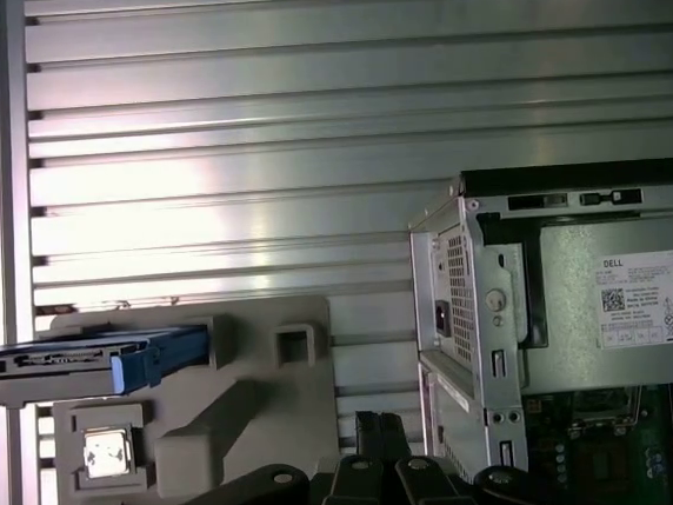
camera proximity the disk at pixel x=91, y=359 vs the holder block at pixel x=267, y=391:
the disk
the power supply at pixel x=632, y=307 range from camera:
20.8cm
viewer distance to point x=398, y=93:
37.9cm
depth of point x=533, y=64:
37.8cm
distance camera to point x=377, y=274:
37.0cm
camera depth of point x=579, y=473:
33.8cm
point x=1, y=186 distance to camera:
38.0cm
